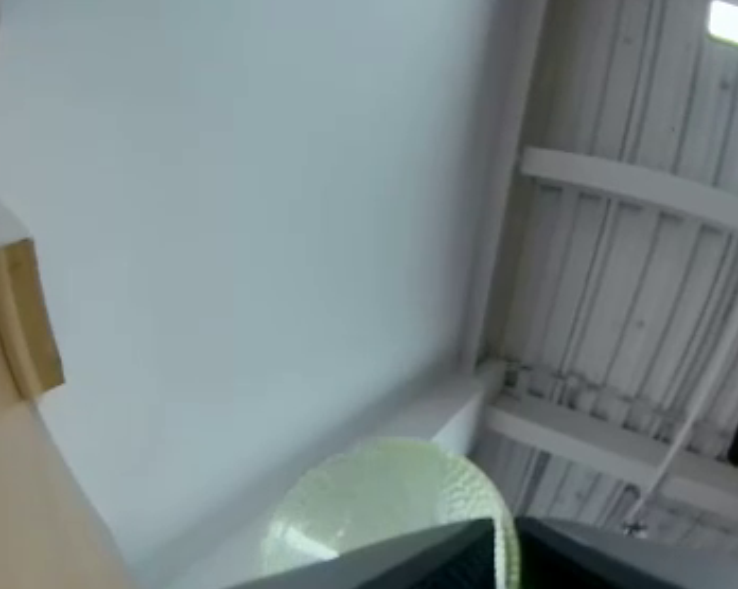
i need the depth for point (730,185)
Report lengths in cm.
Approximately 93.8 centimetres
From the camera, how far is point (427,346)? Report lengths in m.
Approximately 1.510 metres
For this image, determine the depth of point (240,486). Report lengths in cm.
Approximately 87.8 centimetres
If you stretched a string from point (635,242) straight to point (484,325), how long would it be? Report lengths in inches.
Approximately 38.1 inches
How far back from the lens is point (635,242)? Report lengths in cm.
Approximately 132.9 centimetres
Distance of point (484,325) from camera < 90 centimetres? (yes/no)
No
